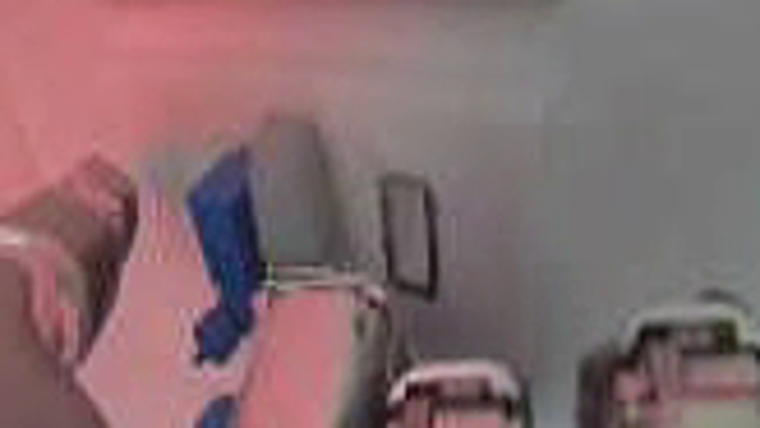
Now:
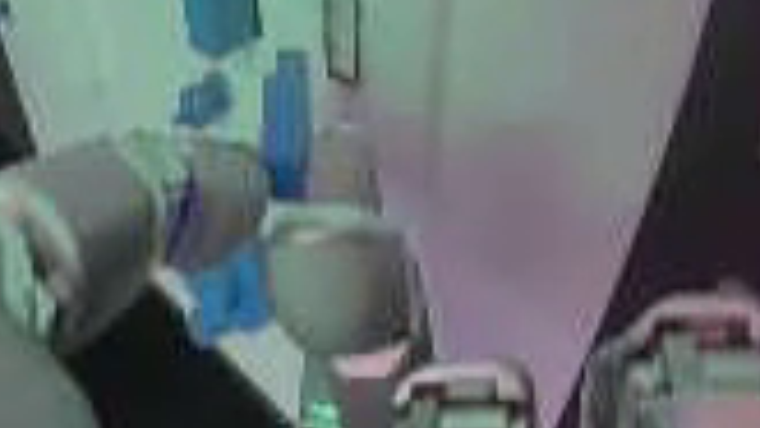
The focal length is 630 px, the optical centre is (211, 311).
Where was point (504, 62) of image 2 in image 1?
[626, 235]
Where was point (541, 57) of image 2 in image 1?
[672, 221]
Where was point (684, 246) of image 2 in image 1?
out of view
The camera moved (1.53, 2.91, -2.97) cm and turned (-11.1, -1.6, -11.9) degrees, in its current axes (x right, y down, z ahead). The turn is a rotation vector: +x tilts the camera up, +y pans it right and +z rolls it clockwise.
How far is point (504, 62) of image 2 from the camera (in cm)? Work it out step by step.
Same point in image 1: (626, 235)
Lens distortion: too large to triangulate
Estimated depth: about 12.0 cm
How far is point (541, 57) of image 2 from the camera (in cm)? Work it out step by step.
Same point in image 1: (672, 221)
Lens distortion: too large to triangulate
Estimated depth: about 11.3 cm
